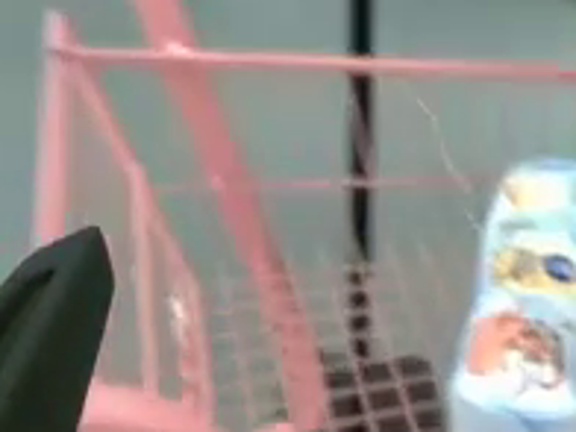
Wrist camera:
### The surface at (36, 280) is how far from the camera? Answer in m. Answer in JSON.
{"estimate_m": 0.12}

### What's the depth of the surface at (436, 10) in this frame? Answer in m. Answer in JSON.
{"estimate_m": 2.28}

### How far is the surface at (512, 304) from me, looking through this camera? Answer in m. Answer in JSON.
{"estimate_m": 0.51}

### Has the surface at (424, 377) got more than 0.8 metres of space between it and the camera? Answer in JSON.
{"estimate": true}

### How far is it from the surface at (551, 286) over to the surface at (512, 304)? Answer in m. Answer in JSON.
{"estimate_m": 0.03}

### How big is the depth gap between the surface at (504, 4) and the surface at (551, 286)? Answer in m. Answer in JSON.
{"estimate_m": 1.80}

